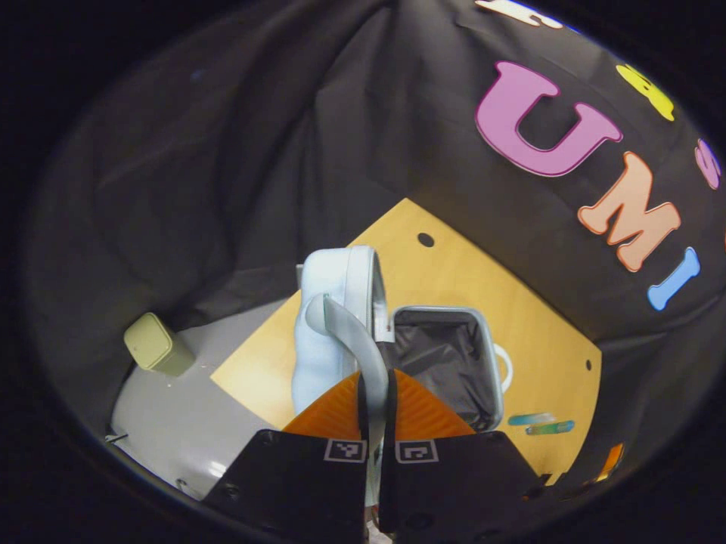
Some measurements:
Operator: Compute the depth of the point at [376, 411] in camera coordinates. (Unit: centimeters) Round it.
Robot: The point at [376, 411] sits about 11 centimetres away.
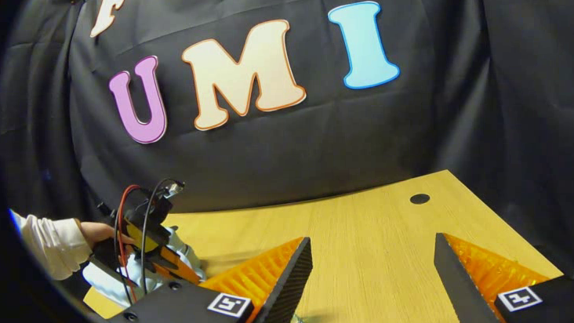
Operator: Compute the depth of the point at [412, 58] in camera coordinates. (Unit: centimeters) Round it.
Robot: The point at [412, 58] sits about 61 centimetres away.
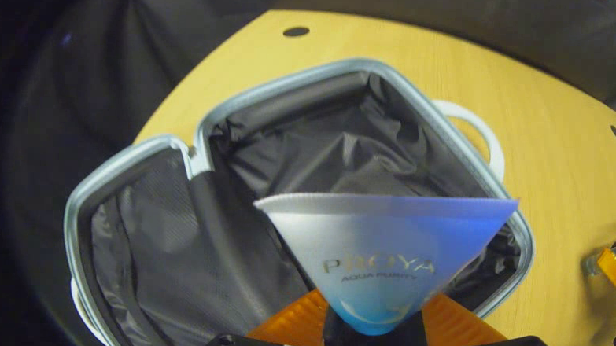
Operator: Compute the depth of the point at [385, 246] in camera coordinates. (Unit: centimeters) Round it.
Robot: The point at [385, 246] sits about 6 centimetres away.
